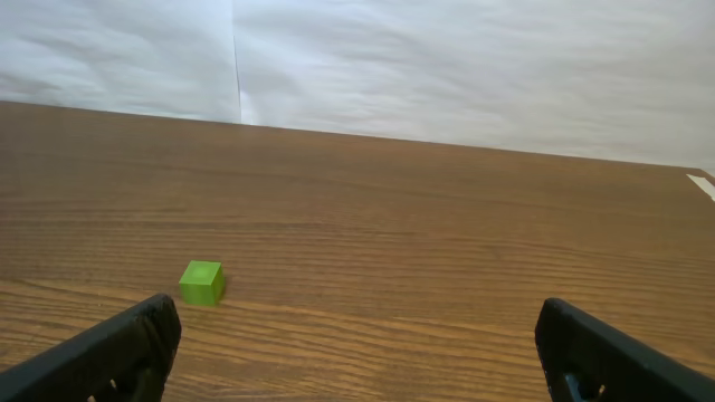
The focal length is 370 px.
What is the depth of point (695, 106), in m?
0.58
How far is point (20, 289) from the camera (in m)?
0.30
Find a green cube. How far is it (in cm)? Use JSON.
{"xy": [201, 283], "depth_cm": 29.6}
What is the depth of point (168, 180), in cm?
47.1
